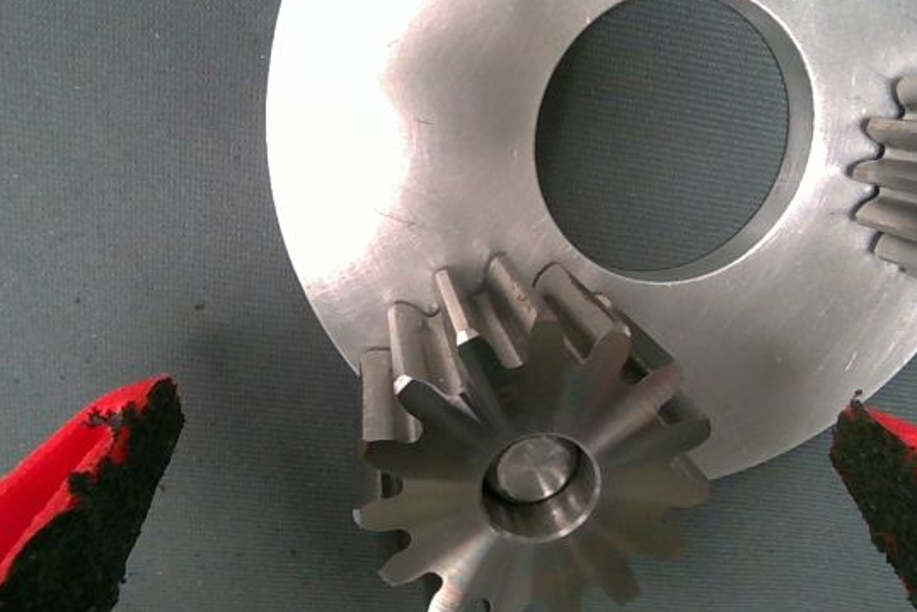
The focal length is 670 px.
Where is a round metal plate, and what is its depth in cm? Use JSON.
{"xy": [425, 36], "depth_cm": 10.3}
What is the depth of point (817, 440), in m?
0.141
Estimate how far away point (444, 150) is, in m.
0.108
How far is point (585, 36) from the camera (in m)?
0.113
